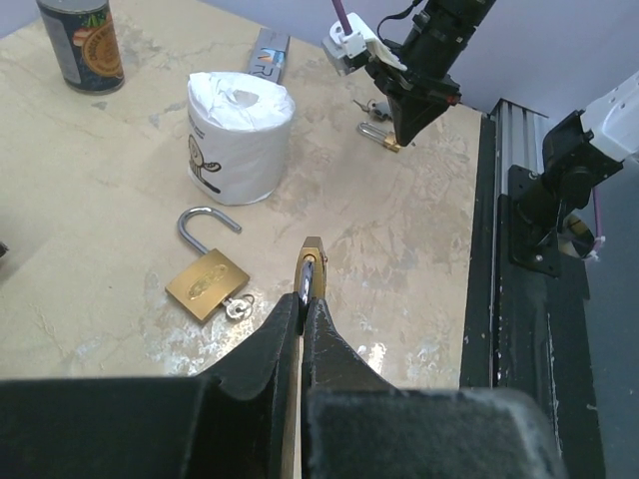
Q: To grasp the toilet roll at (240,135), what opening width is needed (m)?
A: My estimate is 0.105 metres.
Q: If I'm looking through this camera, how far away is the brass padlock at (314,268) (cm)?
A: Close to 15.7 centimetres.
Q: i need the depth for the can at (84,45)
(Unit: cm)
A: Looks like 45.6 centimetres.
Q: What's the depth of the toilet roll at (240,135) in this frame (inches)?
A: 14.9 inches or so.
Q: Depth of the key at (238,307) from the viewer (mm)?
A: 383 millimetres from the camera.
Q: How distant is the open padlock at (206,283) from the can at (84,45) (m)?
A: Around 0.332 metres.
